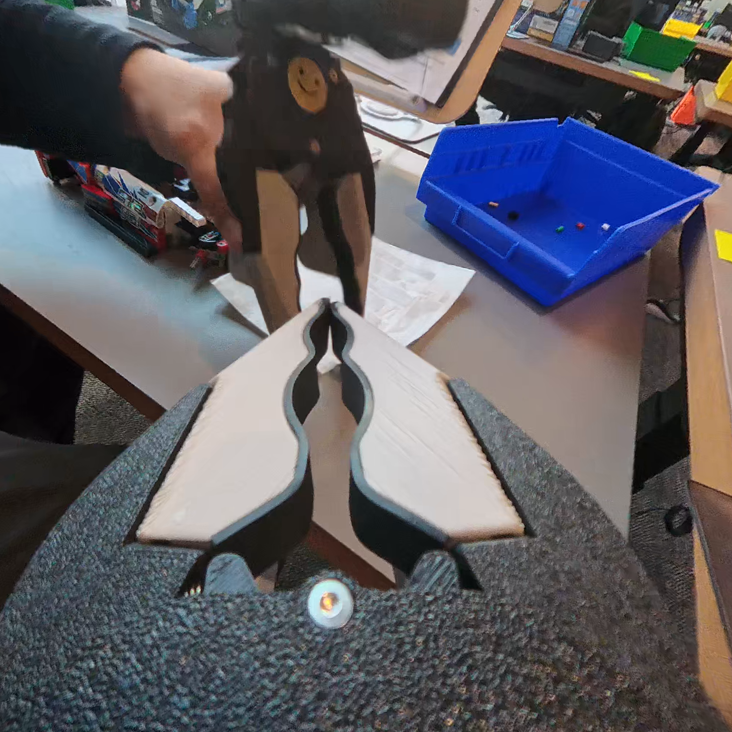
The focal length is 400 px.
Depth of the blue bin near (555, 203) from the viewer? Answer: approximately 64 centimeters
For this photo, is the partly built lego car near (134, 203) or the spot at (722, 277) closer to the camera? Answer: the partly built lego car near (134, 203)
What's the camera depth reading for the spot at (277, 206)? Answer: approximately 20 centimeters
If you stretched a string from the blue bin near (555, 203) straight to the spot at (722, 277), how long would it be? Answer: approximately 30 centimeters
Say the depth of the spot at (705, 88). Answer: approximately 171 centimeters
